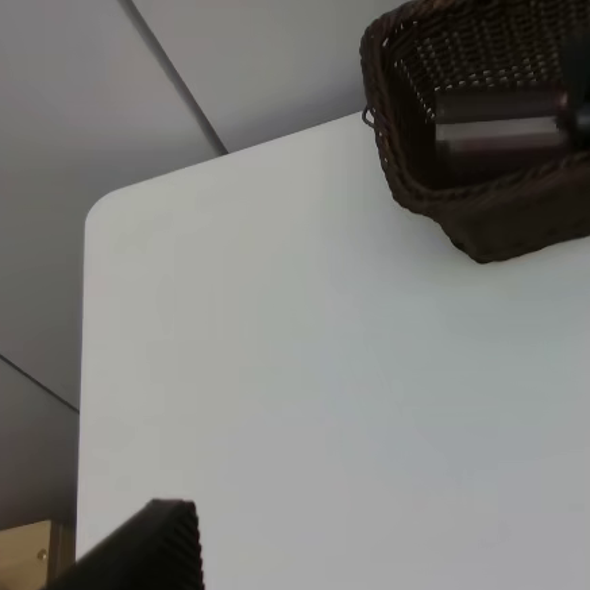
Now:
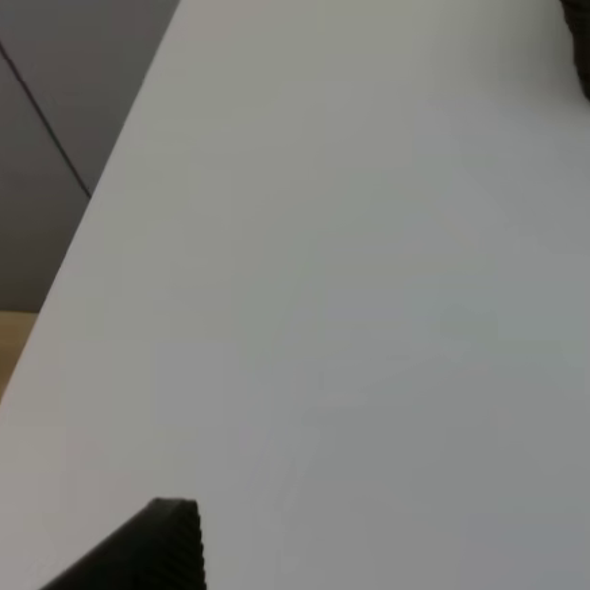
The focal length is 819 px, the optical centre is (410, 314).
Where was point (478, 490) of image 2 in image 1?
out of view
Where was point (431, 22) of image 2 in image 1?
[314, 209]
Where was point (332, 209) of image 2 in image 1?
[287, 422]
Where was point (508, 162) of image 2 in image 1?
[418, 333]
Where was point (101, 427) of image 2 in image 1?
out of view
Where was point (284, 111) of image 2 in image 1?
[216, 336]
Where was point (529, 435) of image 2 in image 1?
[507, 587]
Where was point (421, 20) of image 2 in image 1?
[305, 210]
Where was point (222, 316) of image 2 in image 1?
[227, 554]
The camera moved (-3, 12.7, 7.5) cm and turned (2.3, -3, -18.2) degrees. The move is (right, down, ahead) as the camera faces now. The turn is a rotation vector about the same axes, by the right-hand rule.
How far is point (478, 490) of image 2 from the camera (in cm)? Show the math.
In image 1: out of view, so can't triangulate
Depth by eye ≈ 36.1 cm
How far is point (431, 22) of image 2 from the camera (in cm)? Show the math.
In image 1: (314, 209)
Lens distortion: small
With the camera's turn undone = (314, 209) rotated by (-2.3, 3, 18.2) degrees = (389, 224)
Parallax in y = 224 - 22 = 202 px
Pixels from centre = 224 - 314 = -90 px
Depth = (focal length * move down - pixels from centre * move ahead) / parallax = (819 * 12.7 - (-90) * 7.5) / 202 = (10401.3 - (-675)) / 202 = 11076.3 / 202 = 54.8 cm
